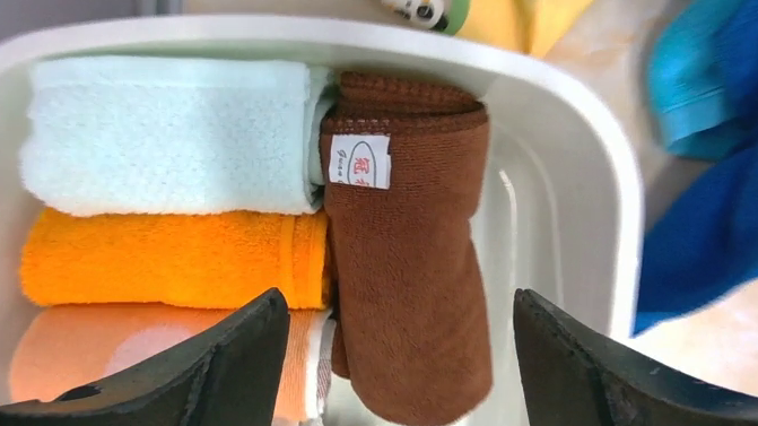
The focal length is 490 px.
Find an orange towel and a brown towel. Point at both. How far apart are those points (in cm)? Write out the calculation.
Orange towel: pixel (190, 261), depth ~ 21.2 cm
Brown towel: pixel (414, 321), depth ~ 21.2 cm
Difference across the image ~ 10.1 cm
Depth difference = 21.2 - 21.2 = 0.0 cm
Straight-line distance = sqrt(difference across the image**2 + depth difference**2) = sqrt(10.1**2 + 0.0**2) = 10.1 cm
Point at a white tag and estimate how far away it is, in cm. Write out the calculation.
Pixel: (360, 163)
Edges: (330, 160), (390, 162)
Span in pixels = sqrt((390 - 330)**2 + (162 - 160)**2) = 60 px
Actual span ~ 2.3 cm
Distance from the camera = focal length * actual span / span in pixels = 490 * 2.3 / 60 = 18.8 cm
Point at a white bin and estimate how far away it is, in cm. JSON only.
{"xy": [556, 228], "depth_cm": 22.7}
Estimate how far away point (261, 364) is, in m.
0.119
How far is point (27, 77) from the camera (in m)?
0.188
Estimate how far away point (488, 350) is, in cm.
23.1
